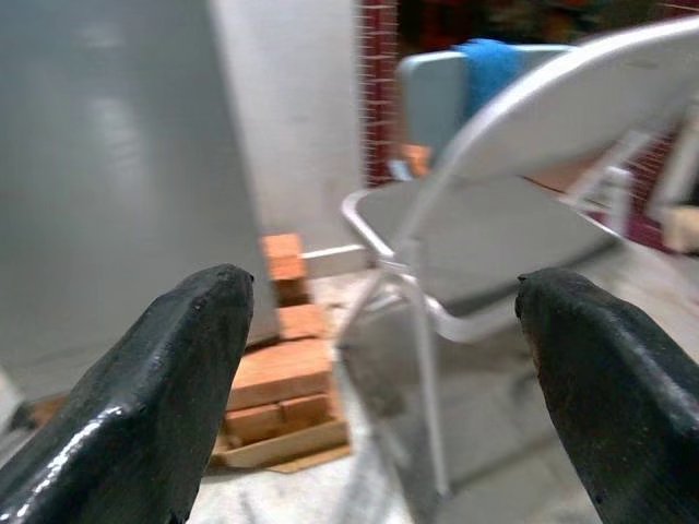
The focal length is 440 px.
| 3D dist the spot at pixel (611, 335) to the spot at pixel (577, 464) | 0.03 meters |
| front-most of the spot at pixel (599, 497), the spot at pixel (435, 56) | The spot at pixel (599, 497) |
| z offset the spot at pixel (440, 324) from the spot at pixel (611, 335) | 0.56 meters |
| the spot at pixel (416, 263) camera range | 0.59 meters |
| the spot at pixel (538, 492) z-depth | 0.80 meters |
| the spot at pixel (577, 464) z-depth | 0.08 meters |
